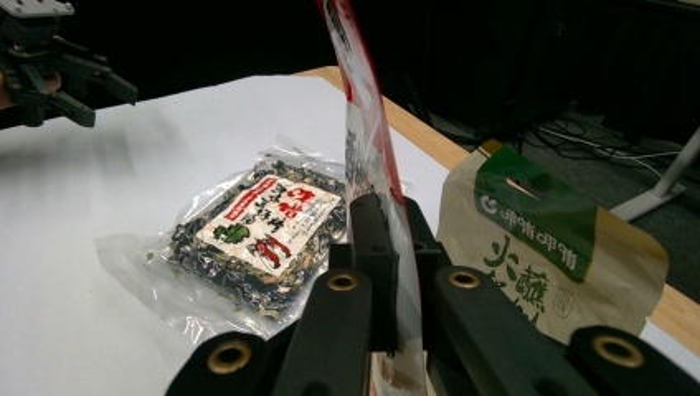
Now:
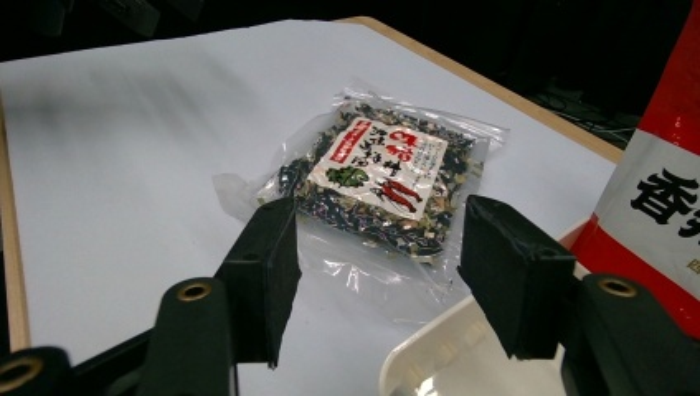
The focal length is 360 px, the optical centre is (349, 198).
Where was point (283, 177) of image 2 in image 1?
[176, 234]
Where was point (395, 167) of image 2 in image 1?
[278, 224]
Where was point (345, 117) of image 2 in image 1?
[257, 175]
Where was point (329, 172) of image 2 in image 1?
[217, 229]
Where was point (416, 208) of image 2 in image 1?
[282, 264]
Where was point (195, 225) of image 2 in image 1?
[99, 275]
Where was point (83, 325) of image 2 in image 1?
out of view
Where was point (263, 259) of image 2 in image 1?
on the gripper
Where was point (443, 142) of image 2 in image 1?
[336, 198]
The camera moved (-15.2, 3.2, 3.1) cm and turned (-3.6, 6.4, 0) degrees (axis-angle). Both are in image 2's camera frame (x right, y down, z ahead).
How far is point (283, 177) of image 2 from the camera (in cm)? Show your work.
Same point in image 1: (176, 234)
Lens distortion: small
Corrected for the turn = (176, 234) rotated by (3.6, -6.4, 0) degrees = (124, 213)
Disparity in x = 124 − 283 = -159 px
Pixels from centre = 124 − 349 = -225 px
Depth = (focal length × move right − pixels from centre × move ahead) / disparity = (360 × (-15.2) − (-225) × 3.1) / (-159) = (-5472 − (-697.5)) / (-159) = -4774.5 / (-159) = 30.0 cm
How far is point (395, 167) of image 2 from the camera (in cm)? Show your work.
Same point in image 1: (278, 224)
Lens distortion: small
Corrected for the turn = (278, 224) rotated by (3.6, -6.4, 0) degrees = (235, 202)
Disparity in x = 235 − 395 = -160 px
Pixels from centre = 235 − 349 = -114 px
Depth = (focal length × move right − pixels from centre × move ahead) / disparity = (360 × (-15.2) − (-114) × 3.1) / (-160) = (-5472 − (-353.4)) / (-160) = -5118.6 / (-160) = 32.0 cm
